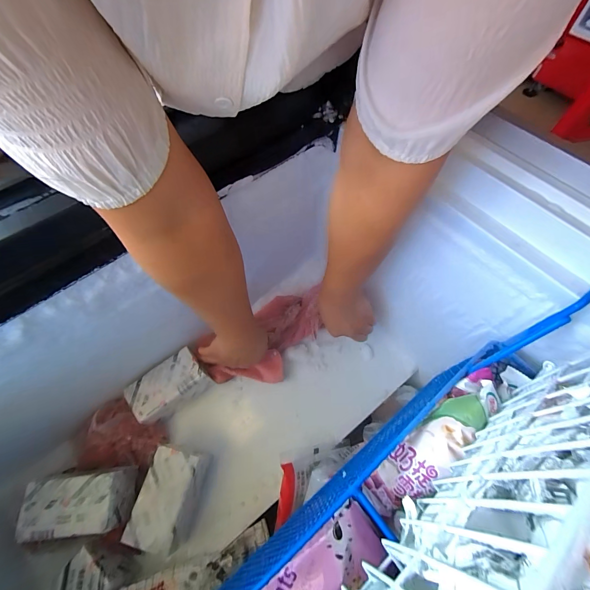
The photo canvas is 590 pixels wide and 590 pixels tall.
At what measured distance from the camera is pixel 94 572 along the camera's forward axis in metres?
0.380

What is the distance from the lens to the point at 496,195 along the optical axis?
26.4 centimetres

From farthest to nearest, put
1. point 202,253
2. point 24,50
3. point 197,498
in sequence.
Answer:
point 197,498 > point 202,253 > point 24,50

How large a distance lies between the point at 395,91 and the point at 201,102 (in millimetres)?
125

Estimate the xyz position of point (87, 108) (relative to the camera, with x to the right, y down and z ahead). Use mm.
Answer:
(-101, -91, 146)

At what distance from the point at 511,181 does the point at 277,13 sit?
22.6 centimetres

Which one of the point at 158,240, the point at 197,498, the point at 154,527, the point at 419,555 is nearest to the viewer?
the point at 419,555

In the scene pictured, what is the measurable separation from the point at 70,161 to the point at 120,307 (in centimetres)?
23.3

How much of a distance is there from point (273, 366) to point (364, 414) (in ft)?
0.577

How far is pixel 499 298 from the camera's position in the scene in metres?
0.298

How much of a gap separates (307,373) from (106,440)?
1.073ft

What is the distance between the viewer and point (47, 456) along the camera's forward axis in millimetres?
480

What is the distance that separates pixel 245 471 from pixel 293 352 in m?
0.208

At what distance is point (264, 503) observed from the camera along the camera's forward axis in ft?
1.517

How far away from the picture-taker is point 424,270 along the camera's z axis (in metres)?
0.358

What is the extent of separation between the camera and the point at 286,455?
1.441 feet

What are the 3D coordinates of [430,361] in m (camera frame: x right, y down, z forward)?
(0.221, 0.108, 0.490)

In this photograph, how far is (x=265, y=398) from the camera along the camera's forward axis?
53.2 cm

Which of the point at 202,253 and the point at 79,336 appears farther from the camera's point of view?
the point at 79,336

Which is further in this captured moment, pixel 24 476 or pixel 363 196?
pixel 24 476

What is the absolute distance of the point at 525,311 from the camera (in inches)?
11.13

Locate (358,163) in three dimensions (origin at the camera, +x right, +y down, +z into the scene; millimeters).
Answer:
(49, -101, 230)

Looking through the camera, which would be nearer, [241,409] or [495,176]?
[495,176]
